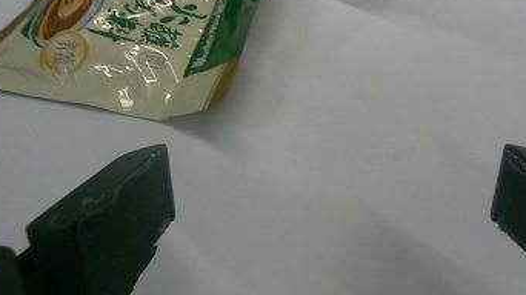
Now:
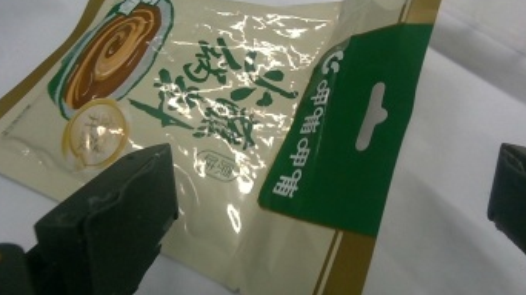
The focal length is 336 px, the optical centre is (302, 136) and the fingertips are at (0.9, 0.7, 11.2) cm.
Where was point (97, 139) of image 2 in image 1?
[66, 55]
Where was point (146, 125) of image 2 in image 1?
[102, 42]
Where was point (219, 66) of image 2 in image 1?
[150, 4]
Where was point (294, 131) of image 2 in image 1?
[205, 34]
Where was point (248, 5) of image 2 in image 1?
out of view
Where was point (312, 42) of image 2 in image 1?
out of view
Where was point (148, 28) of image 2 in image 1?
out of view
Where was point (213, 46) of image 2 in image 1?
out of view
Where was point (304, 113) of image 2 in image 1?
[210, 23]
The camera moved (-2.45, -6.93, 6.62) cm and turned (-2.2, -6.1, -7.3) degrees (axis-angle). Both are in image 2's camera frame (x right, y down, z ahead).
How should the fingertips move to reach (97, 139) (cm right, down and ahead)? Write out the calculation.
In image 1: (66, 55)
Lens distortion: small
Without the rotation = (66, 55) rotated by (2.2, 6.1, 7.3) degrees = (126, 21)
Parallax in y = 21 - 139 = -118 px
Pixels from centre = 21 - 136 = -115 px
Depth = (focal length · move down - pixels from centre · move ahead) / parallax = (336 · (-6.93) - (-115) · 6.62) / (-118) = (-2328.48 - (-761.3)) / (-118) = -1567.18 / (-118) = 13.3 cm
Right of the camera = (x - centre x) · depth / focal length = (97 - 302) · 13.3 / 336 = -8.1 cm
Down from the camera = (y - centre y) · depth / focal length = (139 - 136) · 13.3 / 336 = 0.1 cm
Offset = (right, down, depth) - fingertips = (-8.1, 0.1, 13.3) - (0.9, 0.7, 11.2) = (-9.0, -0.6, 2.1) cm
Would the fingertips close on that exact spot? no
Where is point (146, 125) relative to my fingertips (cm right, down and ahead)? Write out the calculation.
In image 1: (102, 42)
Lens distortion: small
Without the rotation = (102, 42) rotated by (2.2, 6.1, 7.3) degrees = (159, 12)
Parallax in y = 12 - 125 = -113 px
Pixels from centre = 12 - 136 = -124 px
Depth = (focal length · move down - pixels from centre · move ahead) / parallax = (336 · (-6.93) - (-124) · 6.62) / (-113) = (-2328.48 - (-820.88)) / (-113) = -1507.6 / (-113) = 13.3 cm
Right of the camera = (x - centre x) · depth / focal length = (146 - 302) · 13.3 / 336 = -6.2 cm
Down from the camera = (y - centre y) · depth / focal length = (125 - 136) · 13.3 / 336 = -0.4 cm
Offset = (right, down, depth) - fingertips = (-6.2, -0.4, 13.3) - (0.9, 0.7, 11.2) = (-7.1, -1.1, 2.1) cm
Would the fingertips close on that exact spot? no
